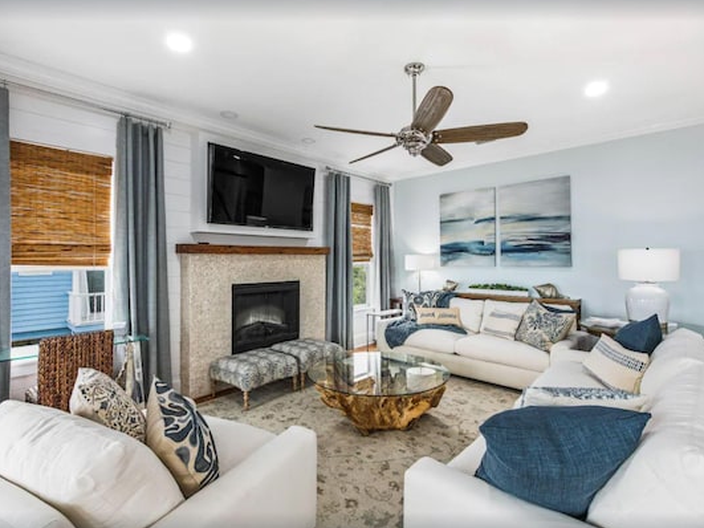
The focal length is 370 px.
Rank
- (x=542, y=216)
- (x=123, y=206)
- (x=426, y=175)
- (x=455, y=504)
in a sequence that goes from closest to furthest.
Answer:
1. (x=455, y=504)
2. (x=123, y=206)
3. (x=542, y=216)
4. (x=426, y=175)

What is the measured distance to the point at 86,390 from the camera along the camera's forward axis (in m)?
1.26

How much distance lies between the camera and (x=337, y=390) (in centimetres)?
248

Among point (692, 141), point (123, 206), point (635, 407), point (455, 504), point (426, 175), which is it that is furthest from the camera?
point (426, 175)

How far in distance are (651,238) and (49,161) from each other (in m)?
5.31

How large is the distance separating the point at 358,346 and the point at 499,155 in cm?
313

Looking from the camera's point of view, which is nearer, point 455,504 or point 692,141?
point 455,504

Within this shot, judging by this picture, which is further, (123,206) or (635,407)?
(123,206)

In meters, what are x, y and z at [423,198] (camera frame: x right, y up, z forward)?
(1.05, 0.96, 5.42)

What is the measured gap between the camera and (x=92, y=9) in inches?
43.6

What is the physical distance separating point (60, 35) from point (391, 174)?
160 inches

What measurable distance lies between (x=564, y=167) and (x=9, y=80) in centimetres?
500

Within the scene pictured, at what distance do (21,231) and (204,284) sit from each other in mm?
1336

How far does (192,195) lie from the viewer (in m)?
3.42

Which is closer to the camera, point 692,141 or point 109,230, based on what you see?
point 109,230

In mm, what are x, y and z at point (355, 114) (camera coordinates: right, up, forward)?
(35, 1352, 3345)

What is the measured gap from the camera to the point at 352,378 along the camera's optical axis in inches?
109

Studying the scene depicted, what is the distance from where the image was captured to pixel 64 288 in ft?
9.45

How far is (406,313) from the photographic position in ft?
15.0

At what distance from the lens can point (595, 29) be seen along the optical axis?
2.08 meters

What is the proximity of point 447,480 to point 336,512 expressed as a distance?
90cm

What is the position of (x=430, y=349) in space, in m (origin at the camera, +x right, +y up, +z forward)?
(0.83, -0.91, 3.94)

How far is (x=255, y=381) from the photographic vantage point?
3060 mm
